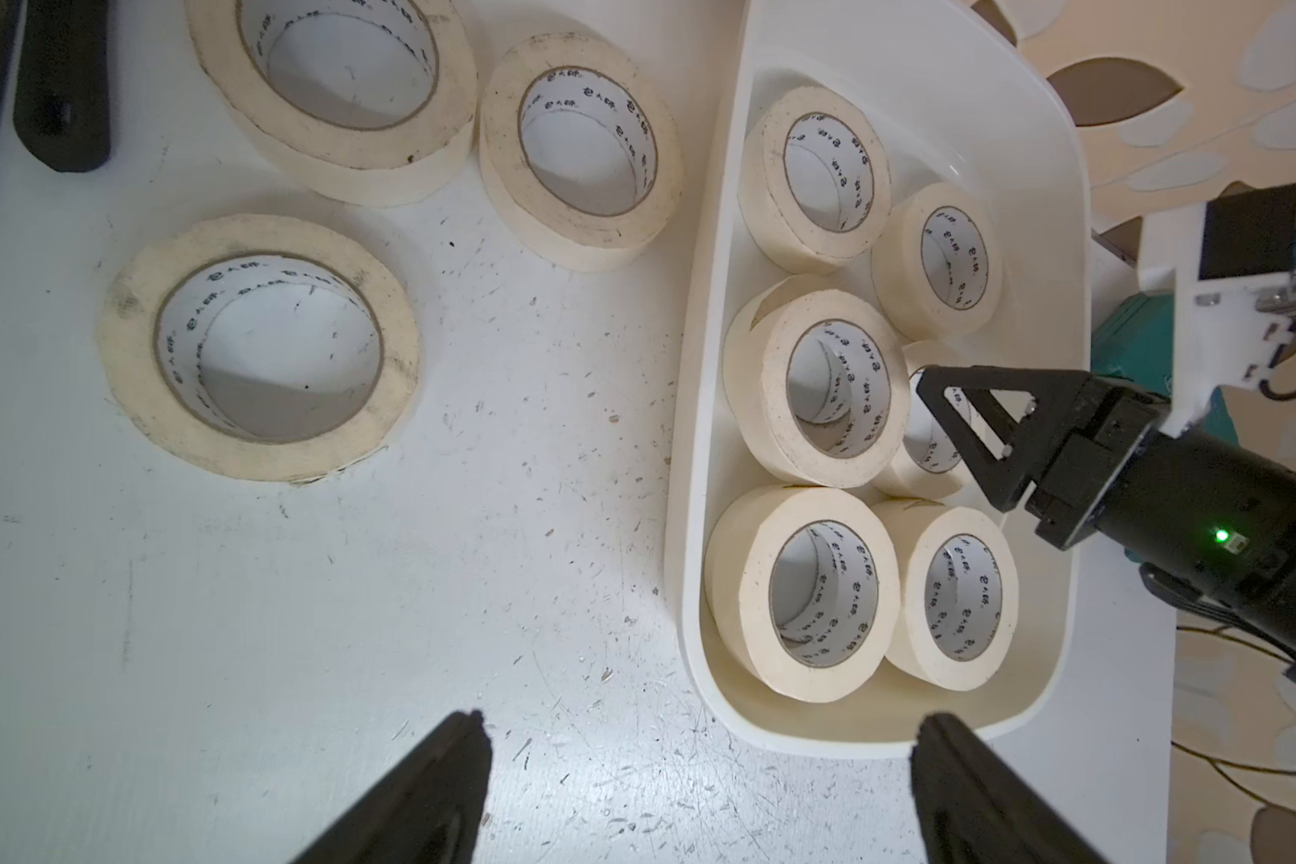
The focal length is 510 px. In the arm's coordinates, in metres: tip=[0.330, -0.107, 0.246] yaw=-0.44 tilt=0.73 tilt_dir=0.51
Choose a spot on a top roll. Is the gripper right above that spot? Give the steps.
Top roll: pixel (815, 162)
Going straight down, the gripper lands at: (522, 581)
Error right in the image ≈ 0.206 m
Error up in the image ≈ 0.292 m
Image right, in the arm's axes = (cos(yaw), sin(yaw)) = (cos(-0.44), sin(-0.44)) = (0.905, -0.426)
Image up, in the arm's axes = (-sin(yaw), cos(yaw)) = (0.426, 0.905)
Move = error right · image right + error up · image up = 0.206 · (0.905, -0.426) + 0.292 · (0.426, 0.905) = (0.311, 0.177) m
Goal = tip + move = (0.330, -0.107) + (0.311, 0.177) = (0.641, 0.070) m
Length of the move = √(0.311² + 0.177²) = 0.358 m
Lined up (within 0.02 m)? 0.358 ≥ 0.02, so no
